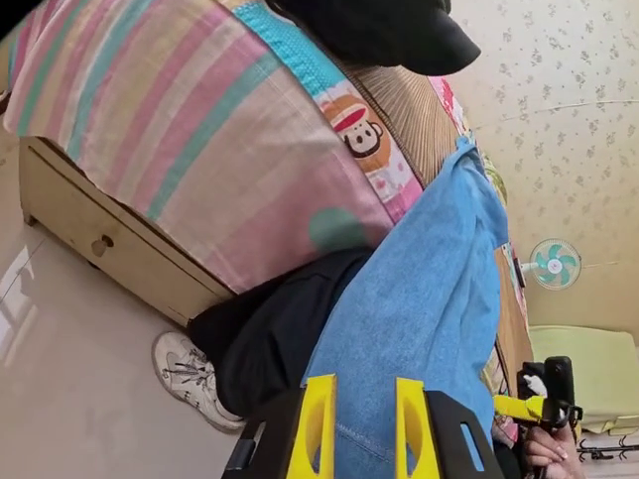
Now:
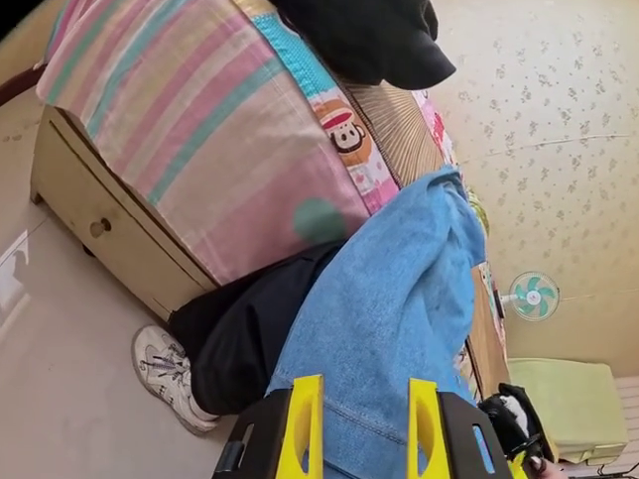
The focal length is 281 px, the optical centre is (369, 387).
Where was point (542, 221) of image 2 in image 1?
[561, 187]
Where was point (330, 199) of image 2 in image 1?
[349, 209]
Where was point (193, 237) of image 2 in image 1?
[202, 250]
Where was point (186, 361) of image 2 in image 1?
[208, 366]
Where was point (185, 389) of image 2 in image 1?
[210, 393]
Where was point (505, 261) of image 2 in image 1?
[524, 228]
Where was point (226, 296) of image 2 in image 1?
[245, 304]
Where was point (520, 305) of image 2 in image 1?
[541, 274]
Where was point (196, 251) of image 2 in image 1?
[207, 263]
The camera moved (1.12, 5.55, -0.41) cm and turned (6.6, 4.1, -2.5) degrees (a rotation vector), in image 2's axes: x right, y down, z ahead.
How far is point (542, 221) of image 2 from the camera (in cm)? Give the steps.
In image 1: (561, 187)
Lens distortion: too large to triangulate
Depth ~ 156.1 cm
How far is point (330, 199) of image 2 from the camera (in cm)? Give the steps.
In image 1: (349, 209)
Lens distortion: too large to triangulate
Depth ~ 26.1 cm
